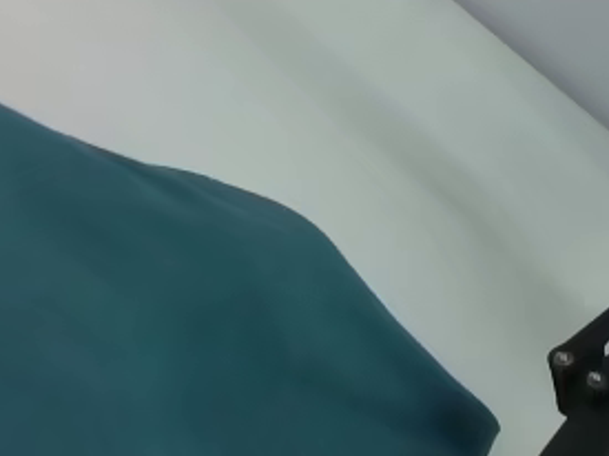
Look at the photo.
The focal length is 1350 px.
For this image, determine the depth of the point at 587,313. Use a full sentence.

In this image, the depth of the point at 587,313 is roughly 57.0 cm.

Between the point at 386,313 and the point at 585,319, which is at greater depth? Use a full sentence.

Depth comparison of the point at 386,313 and the point at 585,319: the farther is the point at 585,319.

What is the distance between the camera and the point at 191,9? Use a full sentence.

As far as I can tell, the point at 191,9 is 57.1 cm from the camera.

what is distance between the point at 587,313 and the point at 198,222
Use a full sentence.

The straight-line distance between the point at 587,313 and the point at 198,222 is 21.0 cm.

